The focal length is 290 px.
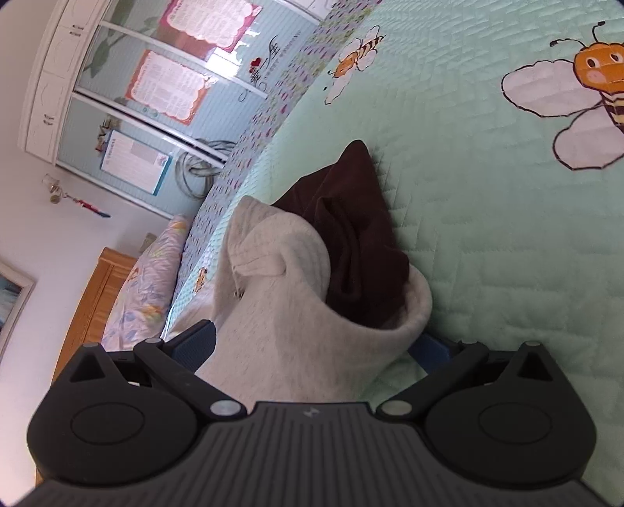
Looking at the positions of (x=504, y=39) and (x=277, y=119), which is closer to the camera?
(x=504, y=39)

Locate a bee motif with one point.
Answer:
(577, 90)

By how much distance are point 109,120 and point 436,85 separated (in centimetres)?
256.3

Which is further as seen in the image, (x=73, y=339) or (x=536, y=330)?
(x=73, y=339)

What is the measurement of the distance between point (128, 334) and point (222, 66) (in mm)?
1849

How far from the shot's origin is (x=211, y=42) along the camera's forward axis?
1586 mm

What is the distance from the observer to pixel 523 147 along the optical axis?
112mm

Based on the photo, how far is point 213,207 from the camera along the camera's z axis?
3.402 feet

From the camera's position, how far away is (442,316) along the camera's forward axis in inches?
4.85

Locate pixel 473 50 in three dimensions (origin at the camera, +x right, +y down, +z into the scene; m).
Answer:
(0.128, -0.162, 0.162)

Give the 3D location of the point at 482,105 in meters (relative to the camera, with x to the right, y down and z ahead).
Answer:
(0.108, -0.094, 0.144)

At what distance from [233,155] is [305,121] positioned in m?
0.885

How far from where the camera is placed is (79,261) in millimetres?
1580

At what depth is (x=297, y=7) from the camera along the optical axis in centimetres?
149.4

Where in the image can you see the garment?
(312, 324)

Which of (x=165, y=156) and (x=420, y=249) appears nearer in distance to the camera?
(x=420, y=249)

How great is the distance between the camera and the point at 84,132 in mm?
1763

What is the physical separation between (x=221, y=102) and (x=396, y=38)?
200.6cm

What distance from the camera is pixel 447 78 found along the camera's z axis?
0.597 feet
